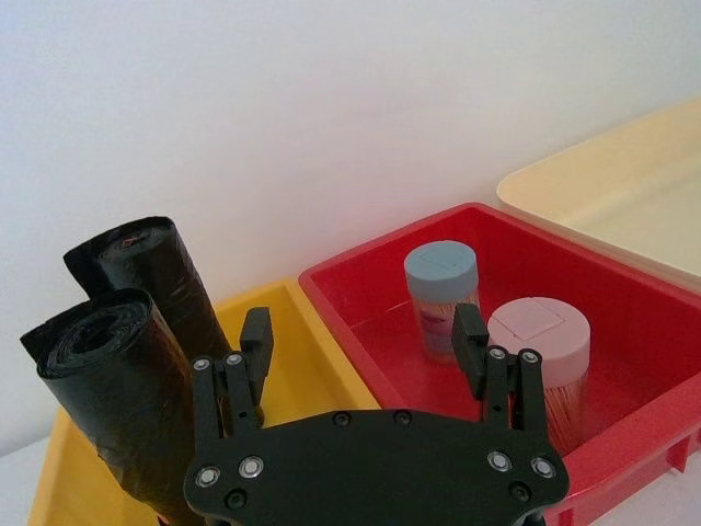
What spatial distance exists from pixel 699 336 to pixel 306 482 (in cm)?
24.5

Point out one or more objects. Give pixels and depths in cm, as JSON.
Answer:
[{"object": "garbage bag", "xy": [104, 395], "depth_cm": 15.1}]

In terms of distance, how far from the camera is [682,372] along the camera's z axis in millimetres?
252

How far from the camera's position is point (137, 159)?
12.16 inches

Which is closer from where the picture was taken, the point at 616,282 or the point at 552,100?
the point at 616,282

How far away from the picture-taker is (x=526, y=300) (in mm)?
230

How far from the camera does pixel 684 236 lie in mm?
413

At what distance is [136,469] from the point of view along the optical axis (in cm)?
16.9

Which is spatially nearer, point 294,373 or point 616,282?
point 616,282

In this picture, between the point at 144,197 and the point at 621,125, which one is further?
the point at 621,125

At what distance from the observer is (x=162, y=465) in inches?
6.75

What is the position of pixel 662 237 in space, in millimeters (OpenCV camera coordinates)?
(307, -27, 419)

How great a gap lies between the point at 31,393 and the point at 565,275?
42.5 centimetres

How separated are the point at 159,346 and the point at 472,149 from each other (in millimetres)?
375

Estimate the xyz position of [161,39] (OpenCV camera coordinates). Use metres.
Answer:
(-0.128, -0.152, 0.290)

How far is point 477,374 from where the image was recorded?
0.496 feet

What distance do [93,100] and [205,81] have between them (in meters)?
0.07

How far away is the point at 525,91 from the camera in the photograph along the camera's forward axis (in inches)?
17.30
